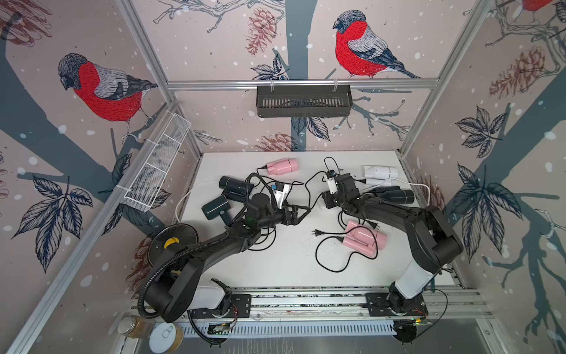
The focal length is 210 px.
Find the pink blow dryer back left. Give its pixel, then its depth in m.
(280, 167), 1.088 m
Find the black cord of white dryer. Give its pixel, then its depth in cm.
(340, 168), 115.8 cm
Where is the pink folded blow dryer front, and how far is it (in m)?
(364, 240), 0.862 m
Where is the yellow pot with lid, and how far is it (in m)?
(169, 241), 0.755 m
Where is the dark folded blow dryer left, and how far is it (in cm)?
(238, 190), 101.2 cm
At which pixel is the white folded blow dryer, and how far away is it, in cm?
(375, 175), 106.4 cm
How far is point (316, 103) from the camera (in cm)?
106.7
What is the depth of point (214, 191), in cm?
106.3
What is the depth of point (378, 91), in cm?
99.8
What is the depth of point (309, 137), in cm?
120.1
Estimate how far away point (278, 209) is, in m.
0.741
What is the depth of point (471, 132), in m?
0.758
